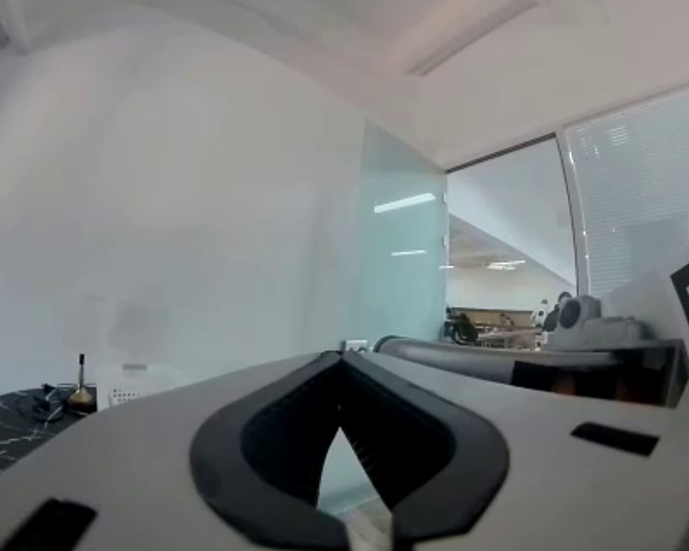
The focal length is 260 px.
viewer distance to the surface at (268,196): 126cm
closer to viewer the surface at (365,80) vs the surface at (311,197): the surface at (311,197)
estimated depth of the surface at (330,196): 146cm
line length the surface at (311,197) to the surface at (246,329): 77cm
foreground pick, the surface at (315,50) vs the surface at (246,329): the surface at (246,329)
estimated 3D distance, the surface at (472,45) to the surface at (365,80): 121cm
camera-to-surface at (472,45) distance: 180cm
